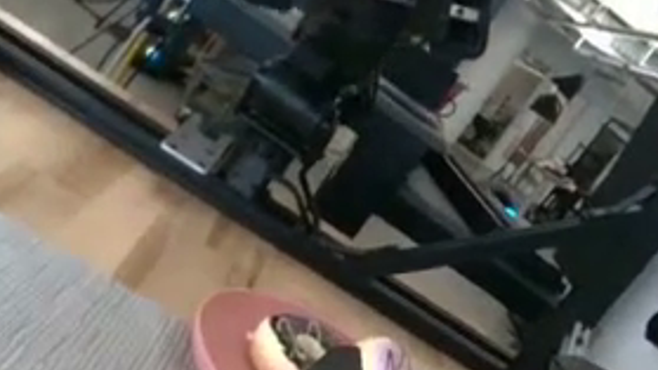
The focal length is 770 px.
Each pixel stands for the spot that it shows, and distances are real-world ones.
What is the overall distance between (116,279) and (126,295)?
0.049 ft

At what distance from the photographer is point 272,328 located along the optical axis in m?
0.452

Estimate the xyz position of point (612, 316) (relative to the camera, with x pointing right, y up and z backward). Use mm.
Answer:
(291, -136, -756)

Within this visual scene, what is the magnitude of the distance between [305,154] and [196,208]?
143mm

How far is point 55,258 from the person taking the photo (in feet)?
1.401

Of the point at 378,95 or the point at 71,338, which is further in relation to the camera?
the point at 378,95

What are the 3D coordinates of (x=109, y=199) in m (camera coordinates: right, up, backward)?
(-0.144, -0.011, -0.523)

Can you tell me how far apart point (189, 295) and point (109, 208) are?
0.283ft

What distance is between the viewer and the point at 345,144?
73.9 centimetres

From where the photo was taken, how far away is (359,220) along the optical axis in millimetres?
760

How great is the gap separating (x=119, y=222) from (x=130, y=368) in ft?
0.482

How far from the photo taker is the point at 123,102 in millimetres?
655

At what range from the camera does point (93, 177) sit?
1.758 feet

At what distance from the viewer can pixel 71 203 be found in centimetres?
49.0

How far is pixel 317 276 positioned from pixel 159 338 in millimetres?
234

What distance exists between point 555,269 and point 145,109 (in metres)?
0.443

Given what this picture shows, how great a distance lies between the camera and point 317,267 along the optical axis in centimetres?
64.9

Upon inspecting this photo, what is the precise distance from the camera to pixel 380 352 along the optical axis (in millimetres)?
450

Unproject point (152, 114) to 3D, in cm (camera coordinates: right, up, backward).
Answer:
(-14.7, 5.8, -66.4)
